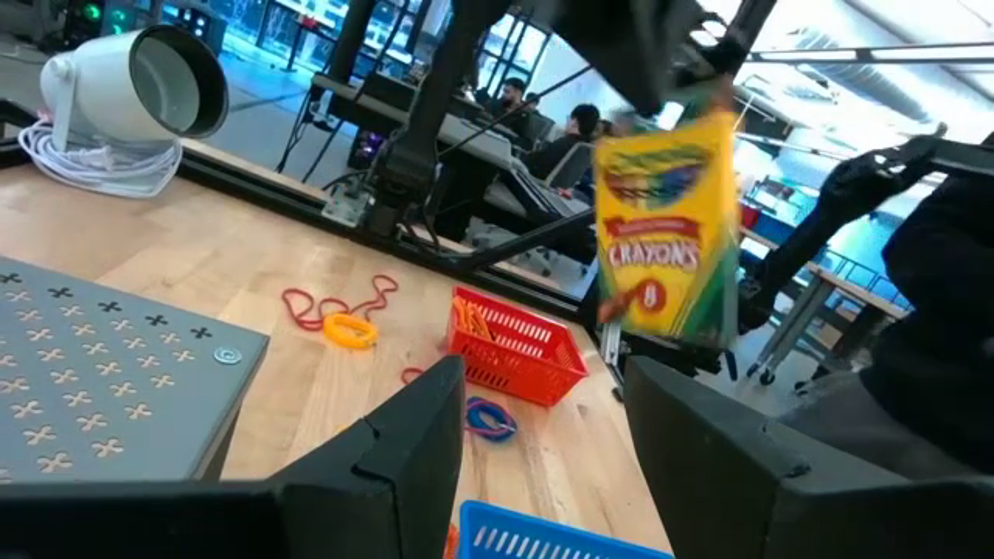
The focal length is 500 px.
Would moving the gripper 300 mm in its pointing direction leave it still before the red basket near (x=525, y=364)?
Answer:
Yes
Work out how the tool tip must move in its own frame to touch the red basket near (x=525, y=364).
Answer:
Right: 14 mm, down: 194 mm, forward: 357 mm
